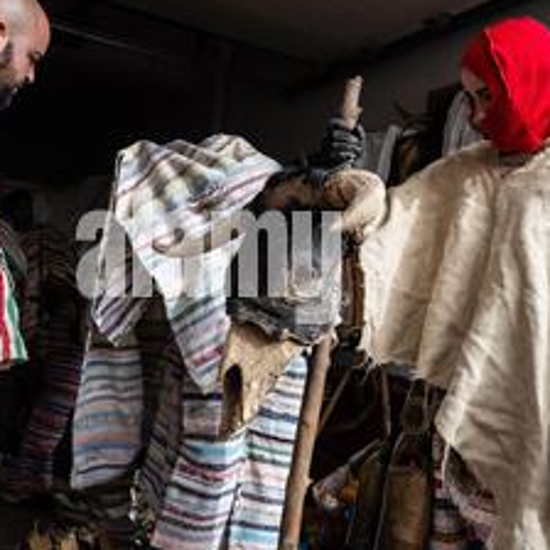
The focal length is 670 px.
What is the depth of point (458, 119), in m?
4.05
